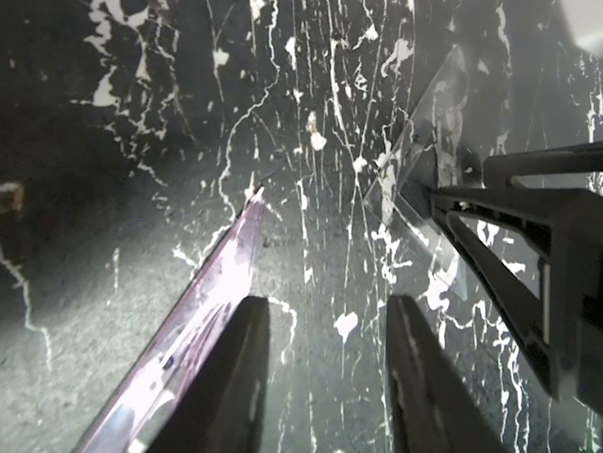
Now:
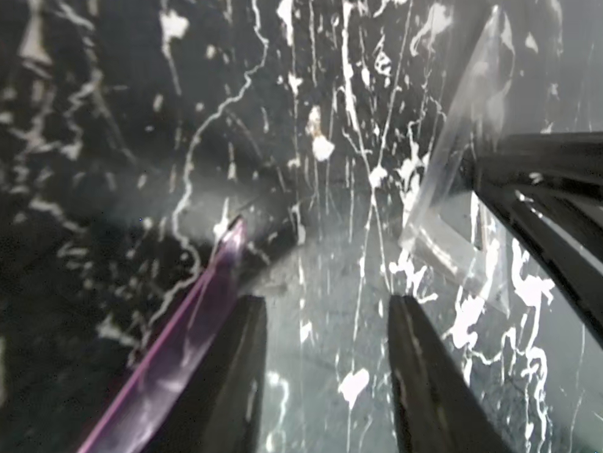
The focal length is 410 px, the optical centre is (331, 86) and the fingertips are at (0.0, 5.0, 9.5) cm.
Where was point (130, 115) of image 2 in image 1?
[194, 113]
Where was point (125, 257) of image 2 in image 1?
[189, 205]
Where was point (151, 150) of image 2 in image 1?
[206, 136]
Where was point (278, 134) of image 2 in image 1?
[286, 130]
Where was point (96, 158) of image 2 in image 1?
[174, 139]
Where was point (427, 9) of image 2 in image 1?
[393, 43]
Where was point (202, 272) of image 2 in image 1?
[237, 221]
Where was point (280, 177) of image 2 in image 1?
[288, 160]
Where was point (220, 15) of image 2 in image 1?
[248, 50]
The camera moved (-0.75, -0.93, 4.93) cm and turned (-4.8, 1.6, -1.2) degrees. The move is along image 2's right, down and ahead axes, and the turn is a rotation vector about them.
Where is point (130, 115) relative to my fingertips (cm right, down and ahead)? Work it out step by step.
Match in image 1: (194, 113)
Lens distortion: small
With the camera's turn undone = (194, 113) rotated by (4.8, -1.6, 1.2) degrees = (181, 76)
Disparity in x = 181 - 130 = 51 px
Pixels from centre = 181 - 331 = -150 px
Depth = (focal length * move right - pixels from centre * move ahead) / disparity = (410 * (-0.75) - (-150) * 4.93) / 51 = (-307.5 - (-739.5)) / 51 = 432 / 51 = 8.5 cm
Right of the camera = (x - centre x) * depth / focal length = (130 - 331) * 8.5 / 410 = -4.2 cm
Down from the camera = (y - centre y) * depth / focal length = (115 - 86) * 8.5 / 410 = 0.6 cm
From the fingertips = (right, down, depth) - fingertips = (-4.2, 0.6, 8.5) - (0.0, 5.0, 9.5) = (-4.2, -4.4, -1.0) cm
Between the fingers? no
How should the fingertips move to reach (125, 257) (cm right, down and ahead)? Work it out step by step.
Match in image 1: (189, 205)
Lens distortion: small
With the camera's turn undone = (189, 205) rotated by (4.8, -1.6, 1.2) degrees = (177, 166)
Disparity in y = 166 - 257 = -91 px
Pixels from centre = 166 - 86 = 80 px
Depth = (focal length * move down - pixels from centre * move ahead) / disparity = (410 * (-0.93) - 80 * 4.93) / (-91) = (-381.3 - 394.4) / (-91) = -775.7 / (-91) = 8.5 cm
Right of the camera: about -4.3 cm
Down from the camera: about 3.3 cm
From the fingertips = (right, down, depth) - fingertips = (-4.3, 3.3, 8.5) - (0.0, 5.0, 9.5) = (-4.3, -1.7, -1.0) cm
Between the fingers? no
